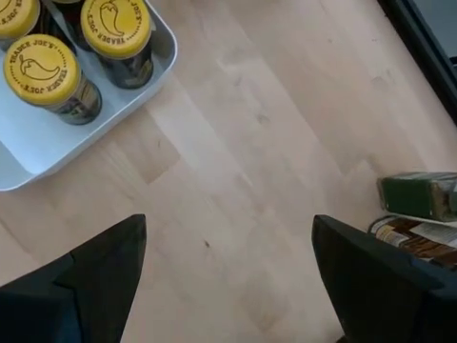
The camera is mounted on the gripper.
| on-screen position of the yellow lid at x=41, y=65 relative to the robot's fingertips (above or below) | Above. |
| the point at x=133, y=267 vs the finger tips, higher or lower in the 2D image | Lower. |
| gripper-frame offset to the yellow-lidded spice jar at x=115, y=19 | Left: 7.1 cm, up: 8.2 cm, forward: 14.6 cm. |
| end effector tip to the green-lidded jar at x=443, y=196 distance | 27.6 cm. |
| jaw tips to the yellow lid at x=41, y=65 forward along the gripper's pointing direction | 12.8 cm. |
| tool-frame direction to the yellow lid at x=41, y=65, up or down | Up. |
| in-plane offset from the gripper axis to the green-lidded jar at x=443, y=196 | Right: 21.4 cm, down: 6.4 cm. |
